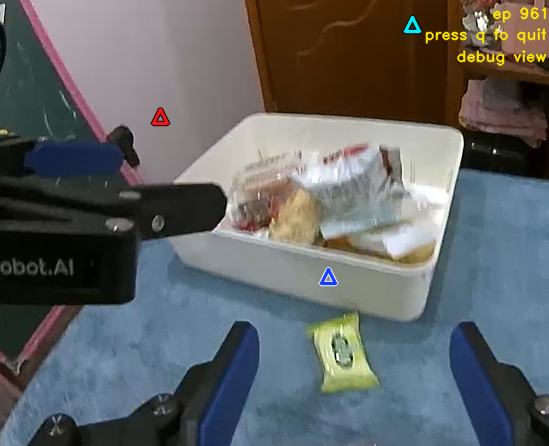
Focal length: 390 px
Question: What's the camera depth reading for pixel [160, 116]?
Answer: 1.263 metres

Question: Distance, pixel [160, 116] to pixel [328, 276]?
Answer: 1.111 metres

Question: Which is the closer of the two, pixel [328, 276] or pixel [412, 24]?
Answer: pixel [328, 276]

